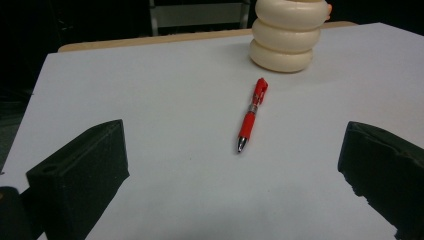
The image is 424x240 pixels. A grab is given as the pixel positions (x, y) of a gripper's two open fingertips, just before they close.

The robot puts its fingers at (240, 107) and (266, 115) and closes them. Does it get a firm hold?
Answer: Yes

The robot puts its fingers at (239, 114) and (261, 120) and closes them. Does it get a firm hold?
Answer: Yes

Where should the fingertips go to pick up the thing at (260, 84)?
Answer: [[239, 108], [265, 115]]

